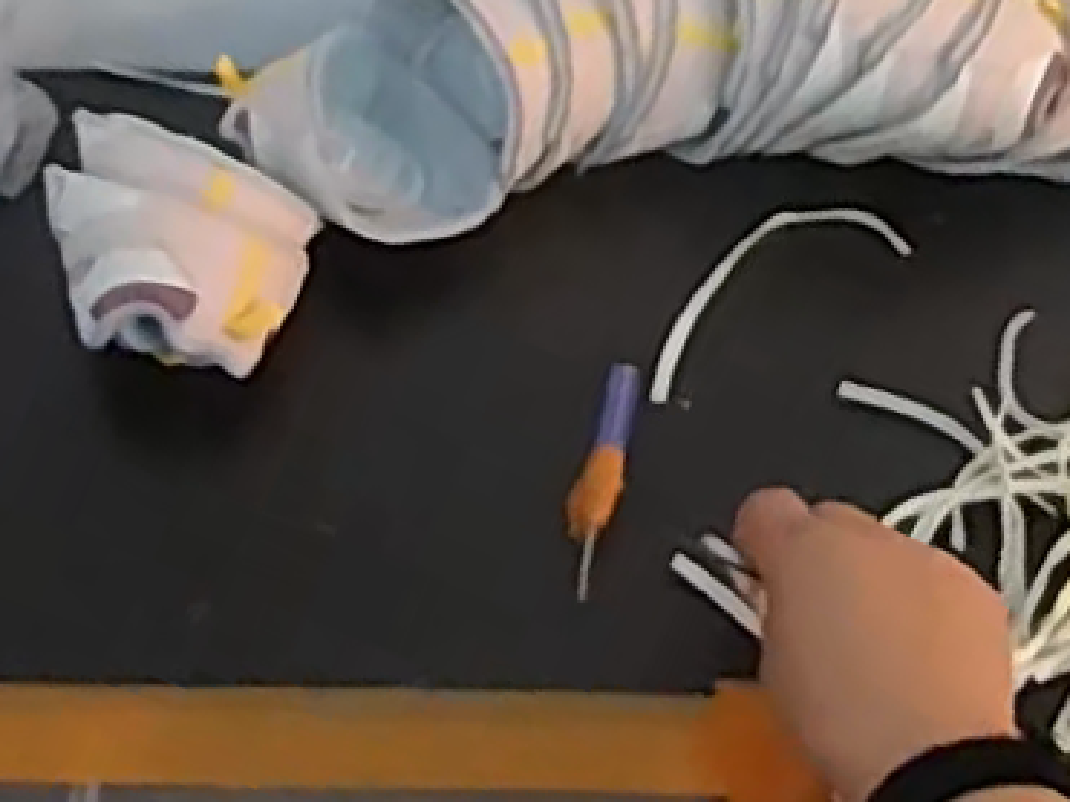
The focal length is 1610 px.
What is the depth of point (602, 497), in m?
0.661
